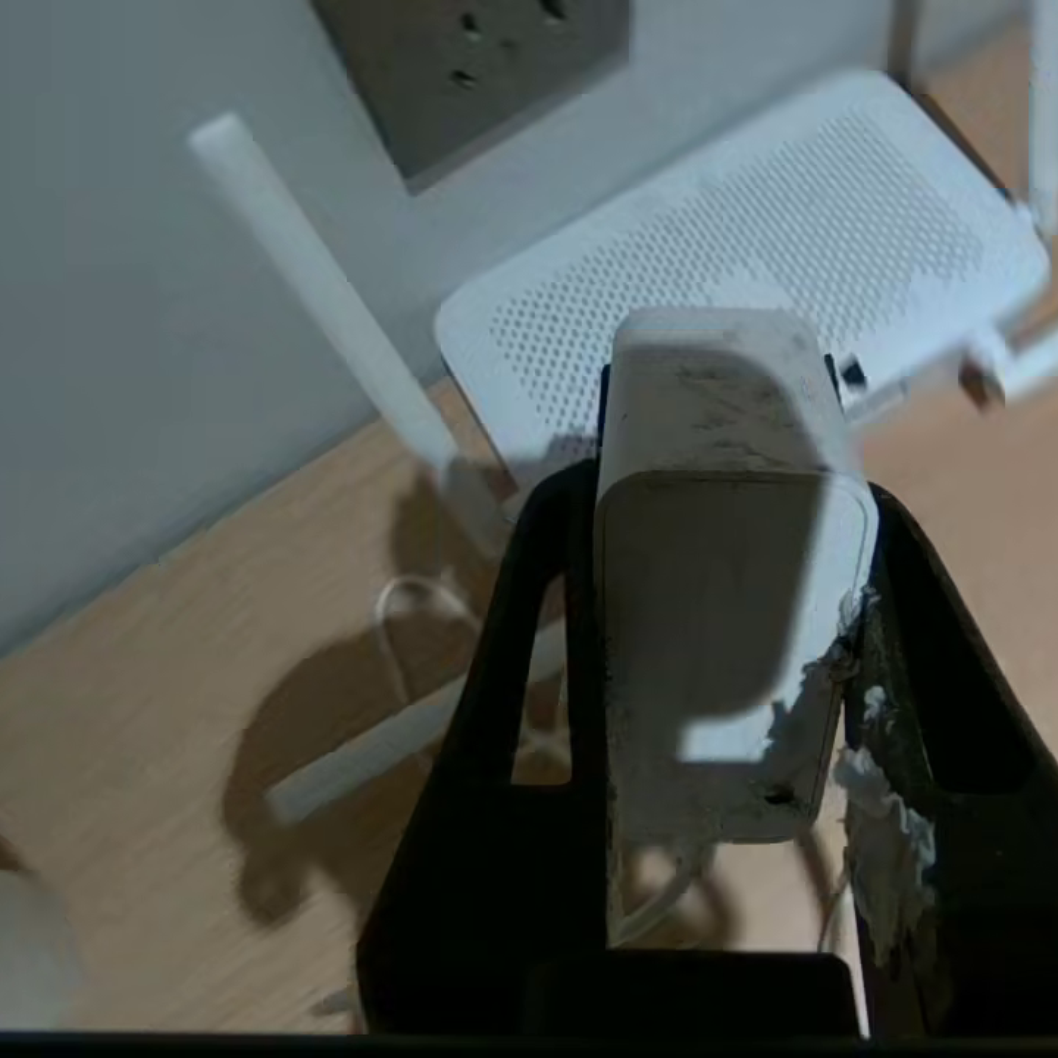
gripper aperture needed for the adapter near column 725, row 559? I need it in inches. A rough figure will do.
1 in.
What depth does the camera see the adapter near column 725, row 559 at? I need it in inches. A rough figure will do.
4 in.
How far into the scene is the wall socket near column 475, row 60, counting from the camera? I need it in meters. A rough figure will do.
0.26 m.
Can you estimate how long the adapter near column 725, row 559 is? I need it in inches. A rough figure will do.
3 in.
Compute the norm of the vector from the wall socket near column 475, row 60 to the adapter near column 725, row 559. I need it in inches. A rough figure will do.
9 in.
